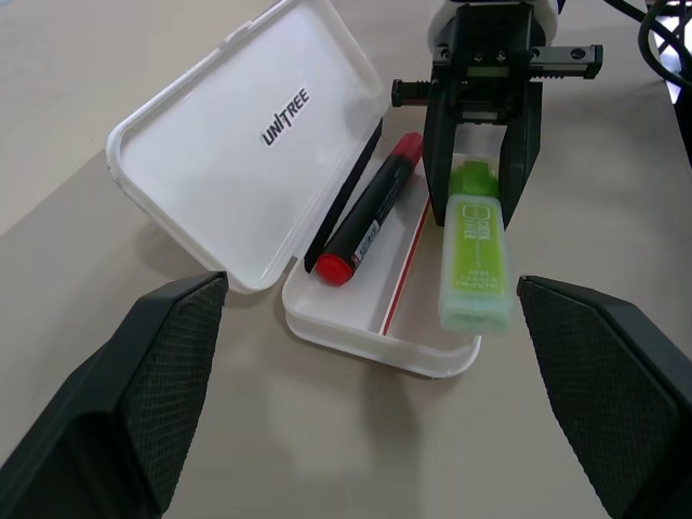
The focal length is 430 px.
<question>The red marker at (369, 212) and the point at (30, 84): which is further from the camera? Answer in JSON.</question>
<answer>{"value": "point at (30, 84)"}</answer>
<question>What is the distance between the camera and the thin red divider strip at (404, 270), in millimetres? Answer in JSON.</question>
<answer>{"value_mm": 210}</answer>
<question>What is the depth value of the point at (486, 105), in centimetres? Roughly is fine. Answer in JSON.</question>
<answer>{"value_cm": 22}</answer>
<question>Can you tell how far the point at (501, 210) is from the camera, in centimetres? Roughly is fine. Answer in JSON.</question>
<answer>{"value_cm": 20}</answer>
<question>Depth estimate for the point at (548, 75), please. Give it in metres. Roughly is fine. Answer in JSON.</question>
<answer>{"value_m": 0.20}</answer>
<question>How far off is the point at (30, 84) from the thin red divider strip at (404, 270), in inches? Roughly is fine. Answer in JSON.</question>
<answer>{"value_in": 18}</answer>
